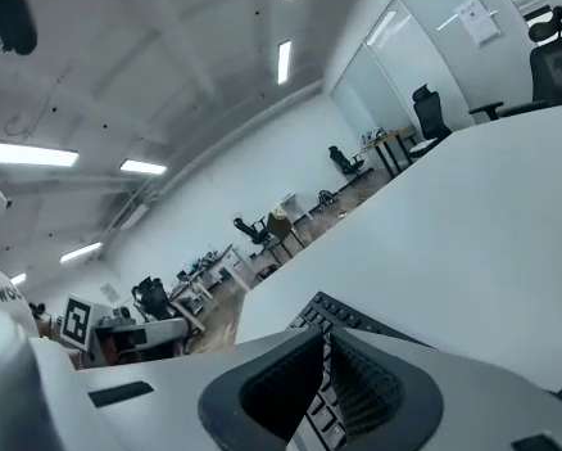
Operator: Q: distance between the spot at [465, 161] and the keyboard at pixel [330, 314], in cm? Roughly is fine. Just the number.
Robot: 49
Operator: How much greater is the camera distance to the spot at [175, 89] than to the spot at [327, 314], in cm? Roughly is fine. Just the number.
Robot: 312
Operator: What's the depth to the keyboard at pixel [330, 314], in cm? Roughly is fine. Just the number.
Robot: 25
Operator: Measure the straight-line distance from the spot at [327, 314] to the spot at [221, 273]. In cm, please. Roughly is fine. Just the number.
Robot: 568
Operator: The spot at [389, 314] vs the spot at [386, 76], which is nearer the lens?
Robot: spot at [389, 314]
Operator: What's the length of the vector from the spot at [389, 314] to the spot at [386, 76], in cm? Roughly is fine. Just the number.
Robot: 402
